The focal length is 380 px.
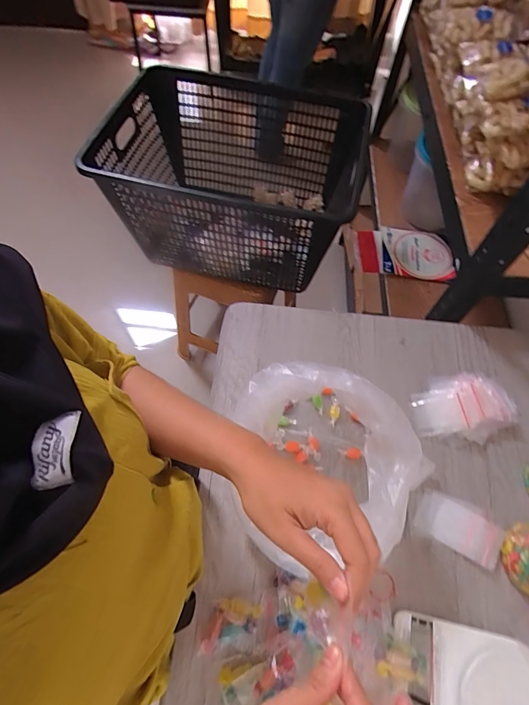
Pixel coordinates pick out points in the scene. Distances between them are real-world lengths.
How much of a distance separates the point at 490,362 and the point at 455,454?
17.1cm

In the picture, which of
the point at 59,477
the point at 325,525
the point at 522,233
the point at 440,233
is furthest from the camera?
the point at 440,233

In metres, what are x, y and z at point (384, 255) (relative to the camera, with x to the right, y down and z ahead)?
(0.348, -0.283, 1.108)

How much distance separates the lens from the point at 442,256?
43.43 inches

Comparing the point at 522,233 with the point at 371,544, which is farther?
the point at 522,233

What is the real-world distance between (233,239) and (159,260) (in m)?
0.269

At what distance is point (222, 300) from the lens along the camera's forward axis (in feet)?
3.544

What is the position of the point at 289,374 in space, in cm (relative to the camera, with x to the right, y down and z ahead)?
(2.9, 2.5, 44.0)

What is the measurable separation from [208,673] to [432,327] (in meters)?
0.580

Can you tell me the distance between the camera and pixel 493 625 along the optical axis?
44.1 centimetres

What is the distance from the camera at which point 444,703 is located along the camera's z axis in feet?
1.306

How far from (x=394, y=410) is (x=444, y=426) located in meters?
0.182

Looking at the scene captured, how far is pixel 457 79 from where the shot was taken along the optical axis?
0.690m

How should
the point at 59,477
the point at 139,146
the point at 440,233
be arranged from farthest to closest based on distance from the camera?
the point at 440,233 > the point at 139,146 > the point at 59,477

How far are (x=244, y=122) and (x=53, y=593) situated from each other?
113.0 centimetres

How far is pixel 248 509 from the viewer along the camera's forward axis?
267mm

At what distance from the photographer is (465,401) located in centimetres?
54.4

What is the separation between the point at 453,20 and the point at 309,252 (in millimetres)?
484

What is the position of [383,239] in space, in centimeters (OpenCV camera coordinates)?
(34.8, -33.0, 111.4)

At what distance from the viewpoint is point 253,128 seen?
104.0cm

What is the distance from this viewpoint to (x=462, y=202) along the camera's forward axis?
67.0 centimetres

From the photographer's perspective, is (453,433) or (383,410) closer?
(383,410)

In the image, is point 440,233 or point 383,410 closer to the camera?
point 383,410
